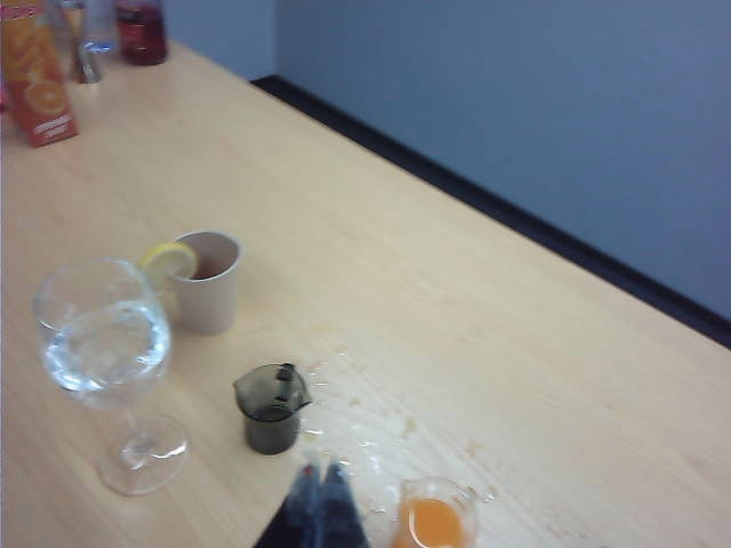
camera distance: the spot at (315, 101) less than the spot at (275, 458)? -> Nope.
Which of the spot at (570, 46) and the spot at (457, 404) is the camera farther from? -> The spot at (570, 46).
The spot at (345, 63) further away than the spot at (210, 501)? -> Yep.
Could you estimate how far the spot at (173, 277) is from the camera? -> 48.9cm.
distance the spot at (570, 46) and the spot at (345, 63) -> 100.4cm.
